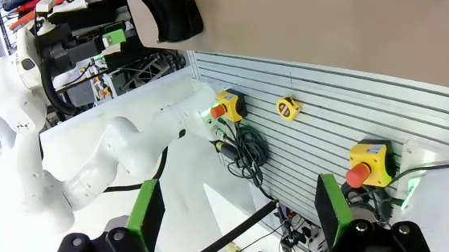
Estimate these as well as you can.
**Question:** If the image is turned a quarter turn counterclockwise, does the yellow tape measure at column 287, row 107 end up higher or lower than the black shoe at column 174, row 10?
**Answer:** Higher

**Question:** If the yellow tape measure at column 287, row 107 and the black shoe at column 174, row 10 were packed in a box in reverse order from how the photo shows them, which side would the black shoe at column 174, row 10 be on, left or right?
**Answer:** Right

